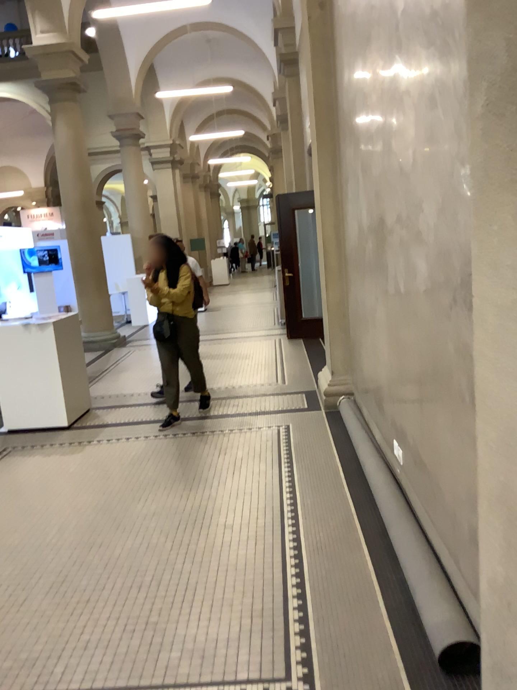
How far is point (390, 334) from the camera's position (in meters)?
3.16

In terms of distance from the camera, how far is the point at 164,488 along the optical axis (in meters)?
3.73

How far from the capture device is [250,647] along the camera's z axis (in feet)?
7.25

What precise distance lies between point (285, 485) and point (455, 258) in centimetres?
216

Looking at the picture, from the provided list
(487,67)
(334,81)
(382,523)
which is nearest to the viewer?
(487,67)

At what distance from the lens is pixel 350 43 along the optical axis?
3520mm

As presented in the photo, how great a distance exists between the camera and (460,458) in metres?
1.98

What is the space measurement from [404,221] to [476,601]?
1.58m

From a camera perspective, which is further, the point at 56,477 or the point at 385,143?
the point at 56,477

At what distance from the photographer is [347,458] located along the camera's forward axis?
3.95 meters

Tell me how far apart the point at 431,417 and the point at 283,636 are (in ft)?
3.49

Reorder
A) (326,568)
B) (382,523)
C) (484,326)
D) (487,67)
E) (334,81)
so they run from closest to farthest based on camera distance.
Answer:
1. (487,67)
2. (484,326)
3. (326,568)
4. (382,523)
5. (334,81)

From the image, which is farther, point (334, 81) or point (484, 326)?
point (334, 81)

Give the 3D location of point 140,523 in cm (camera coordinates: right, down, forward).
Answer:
(-69, 103, 328)

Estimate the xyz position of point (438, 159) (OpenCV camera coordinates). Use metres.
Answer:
(0.62, -0.64, 1.98)

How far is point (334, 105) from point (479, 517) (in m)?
3.59

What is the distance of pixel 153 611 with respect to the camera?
97.4 inches

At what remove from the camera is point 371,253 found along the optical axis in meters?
3.60

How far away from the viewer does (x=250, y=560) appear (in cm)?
279

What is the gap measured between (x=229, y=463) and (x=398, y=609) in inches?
74.9

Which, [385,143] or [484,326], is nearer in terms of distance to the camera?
[484,326]

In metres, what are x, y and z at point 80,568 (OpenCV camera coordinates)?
(-0.90, 1.13, 2.86)

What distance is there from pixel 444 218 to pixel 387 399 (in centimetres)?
166
